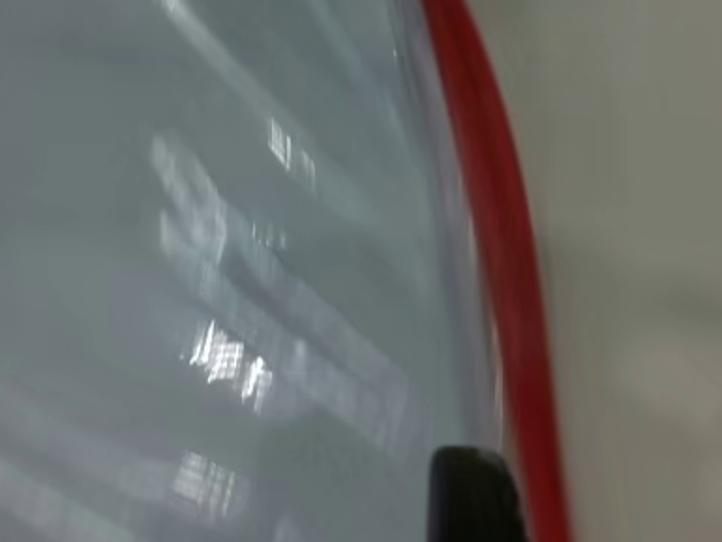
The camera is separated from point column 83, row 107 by 26.9 centimetres.
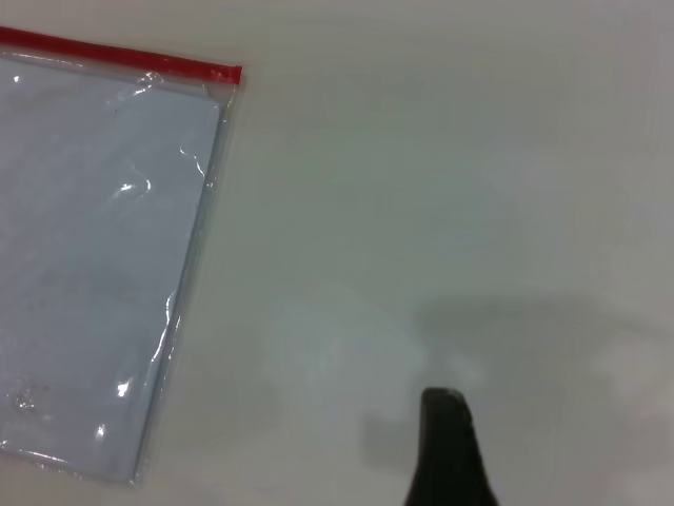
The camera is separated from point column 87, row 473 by 34.8 centimetres.
